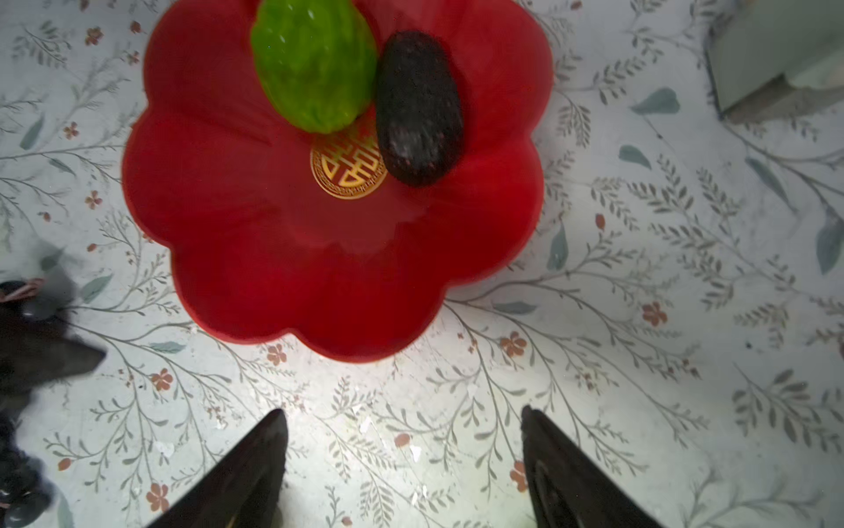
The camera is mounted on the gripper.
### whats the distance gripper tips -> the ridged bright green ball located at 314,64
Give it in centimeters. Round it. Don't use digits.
Seventeen centimetres.

